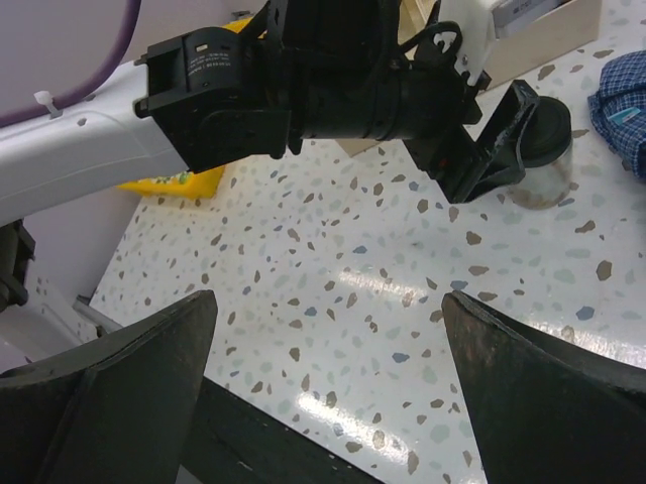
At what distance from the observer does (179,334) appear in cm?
11.3

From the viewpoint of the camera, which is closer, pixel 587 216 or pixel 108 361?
pixel 108 361

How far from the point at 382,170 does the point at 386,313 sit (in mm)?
199

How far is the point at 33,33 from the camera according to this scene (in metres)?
0.662

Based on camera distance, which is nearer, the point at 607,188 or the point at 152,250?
the point at 607,188

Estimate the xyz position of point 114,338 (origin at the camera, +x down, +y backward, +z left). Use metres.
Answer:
(0.022, -0.094, 0.052)

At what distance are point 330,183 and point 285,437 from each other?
346 mm

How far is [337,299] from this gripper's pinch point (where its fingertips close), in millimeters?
362

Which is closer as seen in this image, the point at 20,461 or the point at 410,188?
the point at 20,461

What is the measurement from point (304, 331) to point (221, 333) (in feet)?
0.475

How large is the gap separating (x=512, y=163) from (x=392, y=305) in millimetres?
215

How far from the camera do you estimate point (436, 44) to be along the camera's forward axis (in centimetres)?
27.8

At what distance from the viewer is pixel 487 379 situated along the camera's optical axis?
0.106 m

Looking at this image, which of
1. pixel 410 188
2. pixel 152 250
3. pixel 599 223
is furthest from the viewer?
pixel 152 250

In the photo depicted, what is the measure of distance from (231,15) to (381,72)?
2.909 feet

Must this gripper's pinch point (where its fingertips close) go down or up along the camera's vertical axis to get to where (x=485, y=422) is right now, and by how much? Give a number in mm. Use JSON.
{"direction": "down", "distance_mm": 30}

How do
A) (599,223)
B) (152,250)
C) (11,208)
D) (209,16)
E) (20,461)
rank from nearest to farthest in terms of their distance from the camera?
(20,461)
(11,208)
(599,223)
(152,250)
(209,16)

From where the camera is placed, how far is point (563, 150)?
34.6cm

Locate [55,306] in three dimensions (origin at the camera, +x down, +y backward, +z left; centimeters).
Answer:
(6.0, -40.7, 28.6)

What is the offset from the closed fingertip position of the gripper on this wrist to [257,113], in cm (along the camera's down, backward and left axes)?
(-9.7, -8.2, 4.1)

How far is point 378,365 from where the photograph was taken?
0.451m

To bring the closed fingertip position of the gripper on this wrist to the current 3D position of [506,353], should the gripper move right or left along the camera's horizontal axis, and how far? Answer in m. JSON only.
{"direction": "right", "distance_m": 0.043}

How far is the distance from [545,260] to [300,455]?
1.130 feet

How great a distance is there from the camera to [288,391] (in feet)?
1.622

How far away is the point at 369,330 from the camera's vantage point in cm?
47.1

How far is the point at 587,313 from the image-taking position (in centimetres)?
37.0

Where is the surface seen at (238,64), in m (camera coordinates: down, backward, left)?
(-0.107, -0.228, 0.053)
